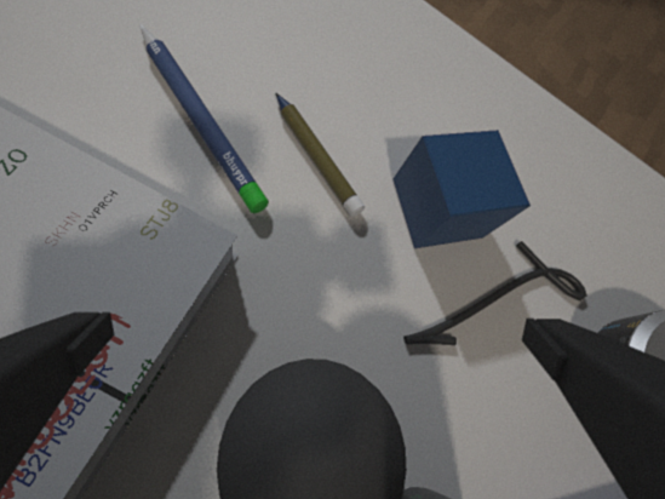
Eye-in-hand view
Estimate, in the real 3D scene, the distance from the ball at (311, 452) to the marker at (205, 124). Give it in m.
0.168 m

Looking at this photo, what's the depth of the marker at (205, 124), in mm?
210 mm

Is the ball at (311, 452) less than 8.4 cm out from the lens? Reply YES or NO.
NO

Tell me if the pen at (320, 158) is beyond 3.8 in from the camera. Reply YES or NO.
YES

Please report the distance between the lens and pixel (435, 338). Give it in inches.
8.0 in

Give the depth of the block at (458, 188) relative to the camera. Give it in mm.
189 mm

